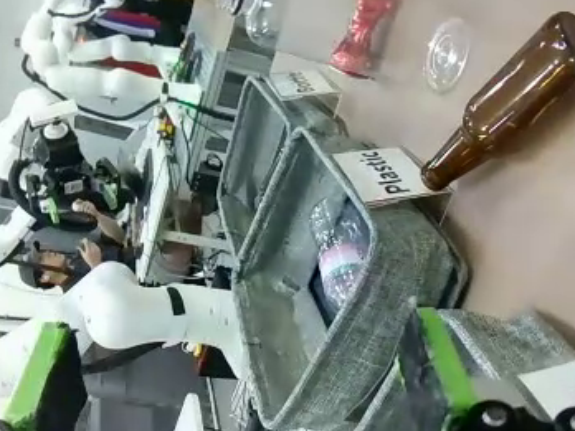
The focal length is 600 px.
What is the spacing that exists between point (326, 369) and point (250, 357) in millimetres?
158

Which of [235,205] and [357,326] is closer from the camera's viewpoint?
[357,326]

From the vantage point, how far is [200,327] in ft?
3.622

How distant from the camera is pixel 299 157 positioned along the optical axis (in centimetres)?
70.8

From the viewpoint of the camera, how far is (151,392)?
431.1cm

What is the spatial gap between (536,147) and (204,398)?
1185 mm

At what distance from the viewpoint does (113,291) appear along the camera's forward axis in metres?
1.007

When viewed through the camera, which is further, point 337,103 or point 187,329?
point 187,329

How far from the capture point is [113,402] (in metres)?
4.136

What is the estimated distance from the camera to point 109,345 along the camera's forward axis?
998 millimetres

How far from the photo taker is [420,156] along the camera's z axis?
583mm

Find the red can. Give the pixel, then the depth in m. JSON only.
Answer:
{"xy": [364, 27], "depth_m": 0.674}

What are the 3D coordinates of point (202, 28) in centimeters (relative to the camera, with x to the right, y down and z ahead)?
(-38.3, -85.5, 264.3)

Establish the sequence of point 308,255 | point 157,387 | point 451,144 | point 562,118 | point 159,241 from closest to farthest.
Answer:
point 562,118 → point 451,144 → point 308,255 → point 159,241 → point 157,387

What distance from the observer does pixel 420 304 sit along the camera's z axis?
47.3 centimetres

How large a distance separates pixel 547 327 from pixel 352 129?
0.423 meters

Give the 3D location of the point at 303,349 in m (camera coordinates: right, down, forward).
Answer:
(0.019, 0.151, 0.667)

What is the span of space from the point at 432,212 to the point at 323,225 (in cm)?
20.6
